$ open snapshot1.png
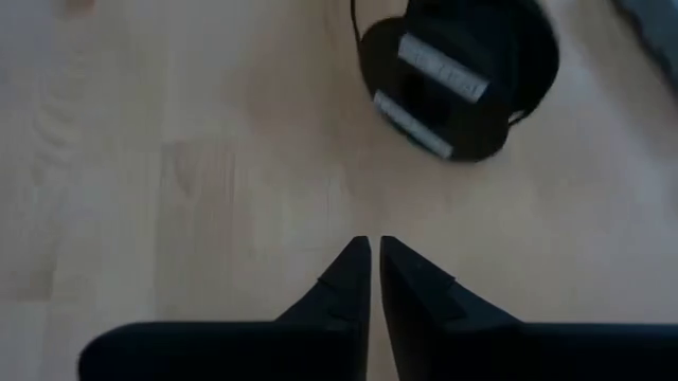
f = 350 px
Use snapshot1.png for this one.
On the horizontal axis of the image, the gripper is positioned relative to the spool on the left.
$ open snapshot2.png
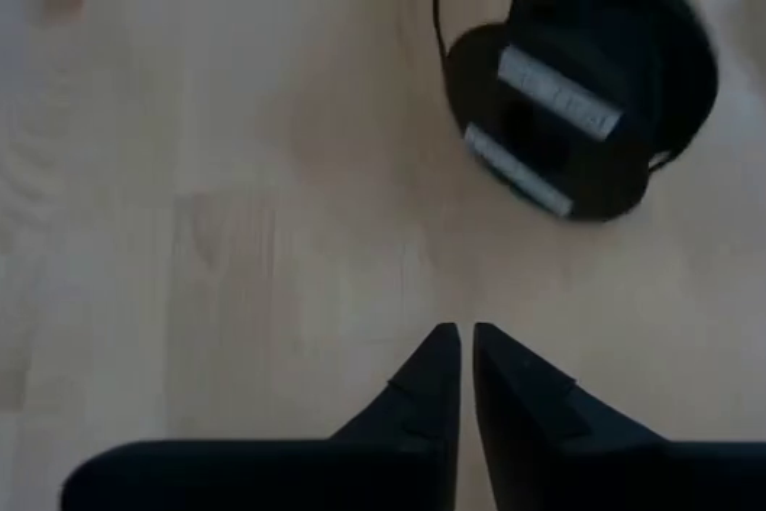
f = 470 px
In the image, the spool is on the right.
